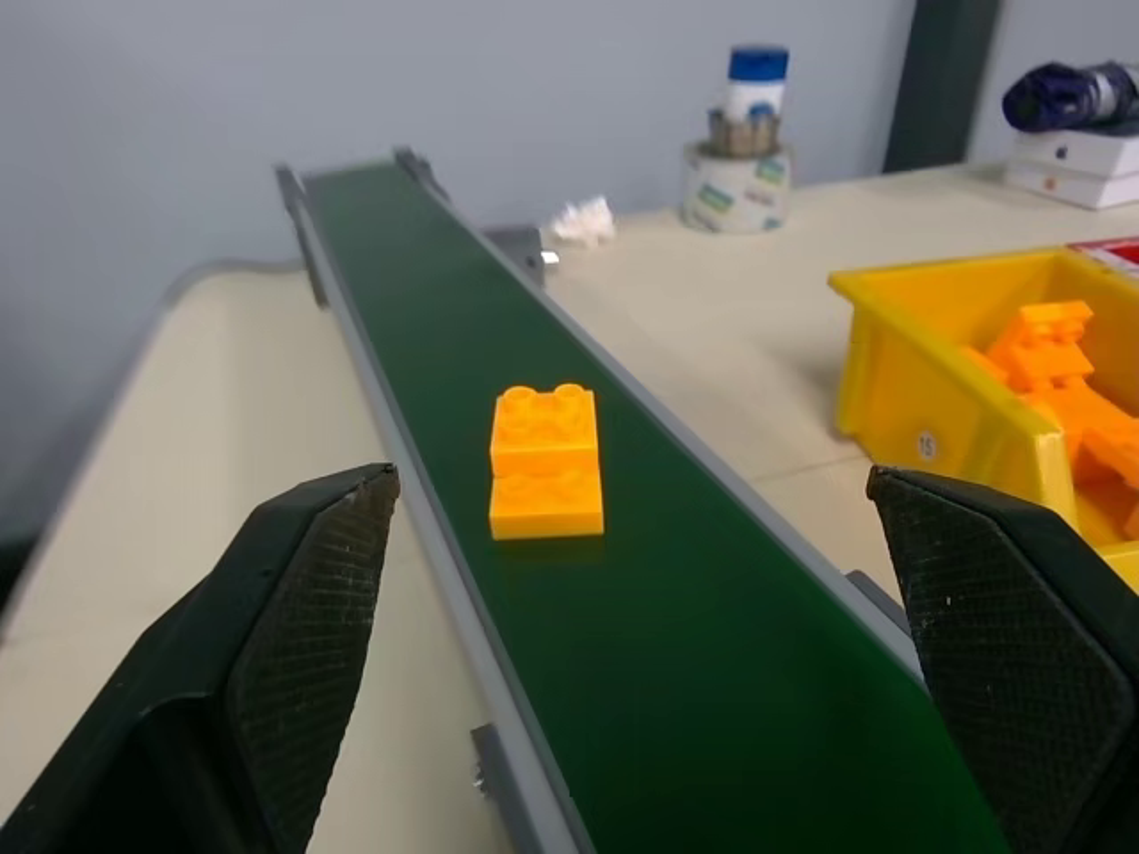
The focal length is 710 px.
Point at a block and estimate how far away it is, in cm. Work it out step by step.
Location: (547, 459)
Opposite edges: (490, 464), (599, 458)
Apparent size = sqrt((599 - 490)**2 + (464 - 458)**2) = 109 px
True size ~ 2.9 cm
Distance from the camera = focal length * true size / apparent size = 710 * 2.9 / 109 = 18.9 cm
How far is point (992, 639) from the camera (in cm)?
7.3
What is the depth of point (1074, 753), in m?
0.061
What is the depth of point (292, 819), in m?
0.066
